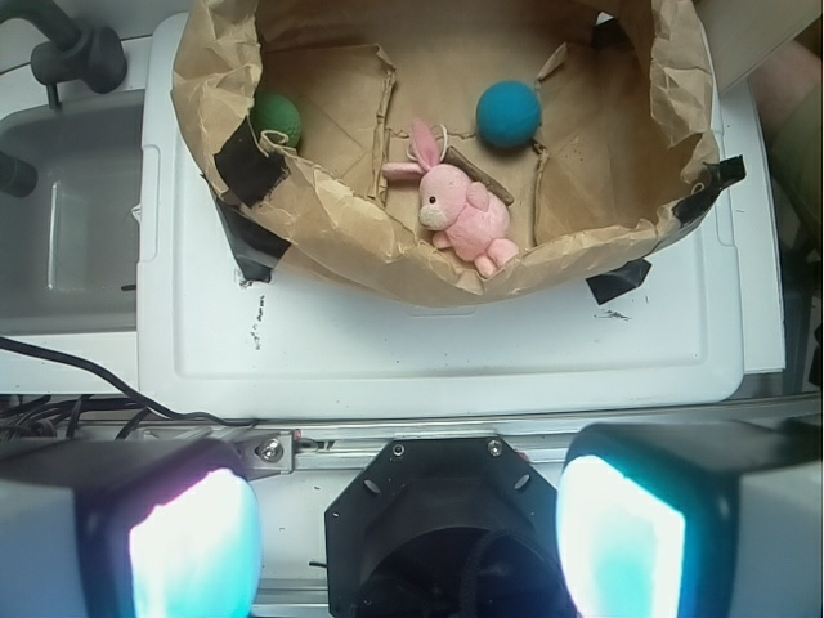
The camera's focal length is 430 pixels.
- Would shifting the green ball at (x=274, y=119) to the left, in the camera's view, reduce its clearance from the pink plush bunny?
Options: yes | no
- no
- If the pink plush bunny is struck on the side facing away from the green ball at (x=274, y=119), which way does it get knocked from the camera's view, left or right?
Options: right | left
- left
